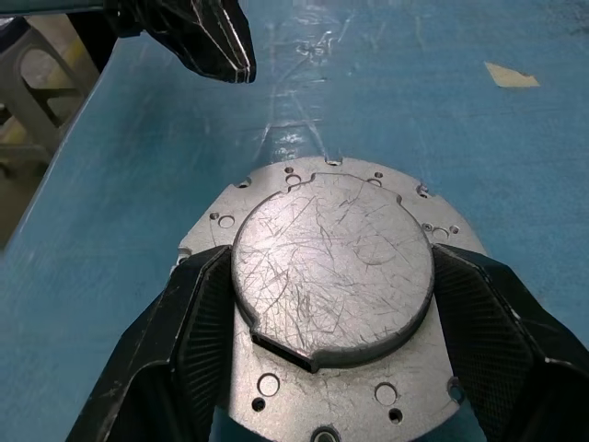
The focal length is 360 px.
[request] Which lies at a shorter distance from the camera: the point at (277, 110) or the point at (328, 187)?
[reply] point at (328, 187)
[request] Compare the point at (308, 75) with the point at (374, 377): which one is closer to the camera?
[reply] point at (374, 377)
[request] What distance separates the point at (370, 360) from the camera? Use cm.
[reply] 8.2
